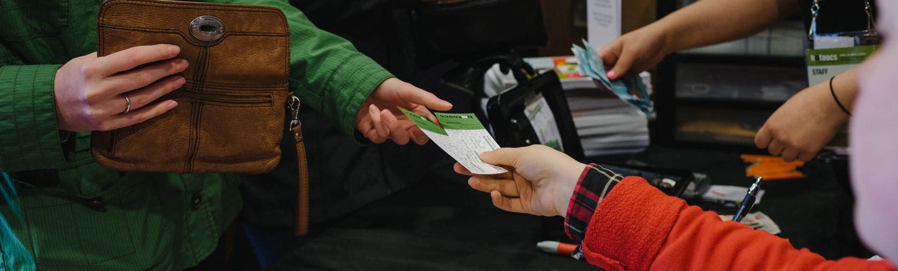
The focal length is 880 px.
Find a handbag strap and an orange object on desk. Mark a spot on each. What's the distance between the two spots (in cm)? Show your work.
Handbag strap: pixel (302, 168), depth ≈ 119.6 cm
Orange object on desk: pixel (771, 167), depth ≈ 178.6 cm
Gap across the image ≈ 85.3 cm
Depth gap = 178.6 − 119.6 = 59.0 cm
Straight-line distance = √(gap across the image² + depth gap²) = √(85.3² + 59.0²) = 103.7 cm
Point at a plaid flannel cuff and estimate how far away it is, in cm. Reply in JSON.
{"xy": [588, 199], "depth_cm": 98.9}
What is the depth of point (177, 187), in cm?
118.6
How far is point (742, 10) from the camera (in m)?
1.66
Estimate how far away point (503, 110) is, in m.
1.39
